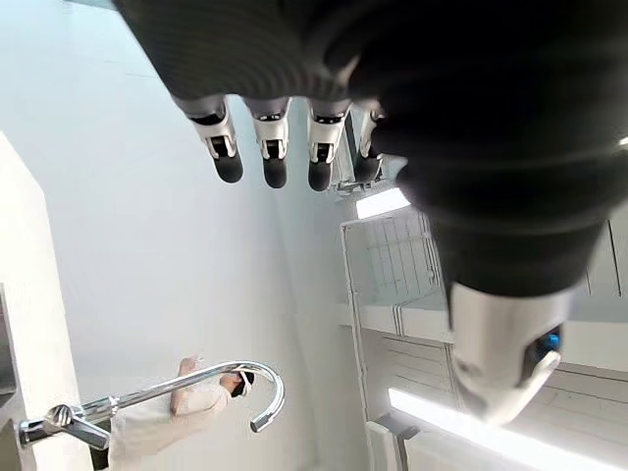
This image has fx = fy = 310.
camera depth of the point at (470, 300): 8 centimeters
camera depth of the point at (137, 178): 209 centimeters
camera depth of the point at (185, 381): 61 centimeters
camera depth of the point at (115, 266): 200 centimeters
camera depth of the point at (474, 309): 8 centimeters
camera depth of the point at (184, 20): 7 centimeters
